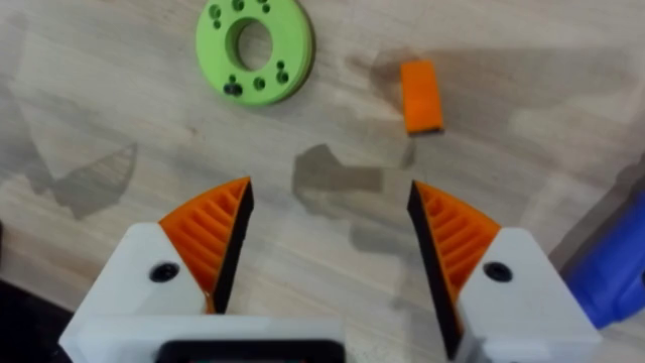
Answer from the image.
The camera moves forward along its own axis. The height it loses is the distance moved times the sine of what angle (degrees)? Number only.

72

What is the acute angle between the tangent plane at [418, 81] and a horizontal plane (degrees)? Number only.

57

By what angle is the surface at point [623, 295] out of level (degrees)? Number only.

3

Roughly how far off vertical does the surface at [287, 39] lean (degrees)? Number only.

90

